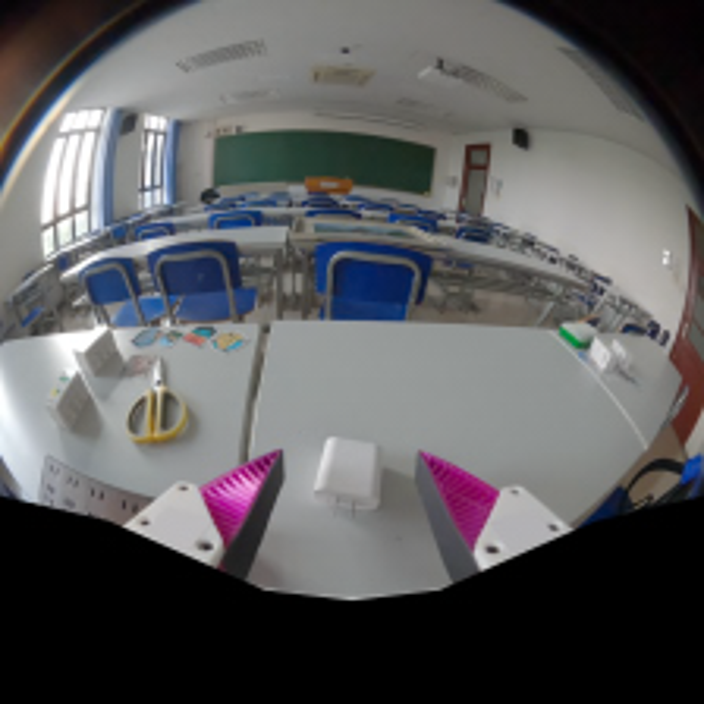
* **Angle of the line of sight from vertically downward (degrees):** 55
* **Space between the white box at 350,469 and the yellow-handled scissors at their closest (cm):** 14.9
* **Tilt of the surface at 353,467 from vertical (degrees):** 86
